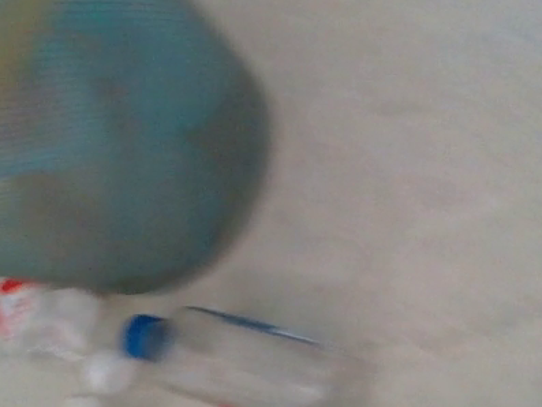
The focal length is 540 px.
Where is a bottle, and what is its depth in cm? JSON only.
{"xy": [264, 373], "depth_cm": 31.9}
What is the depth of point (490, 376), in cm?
29.1
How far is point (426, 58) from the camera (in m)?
0.35
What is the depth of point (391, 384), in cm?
31.4
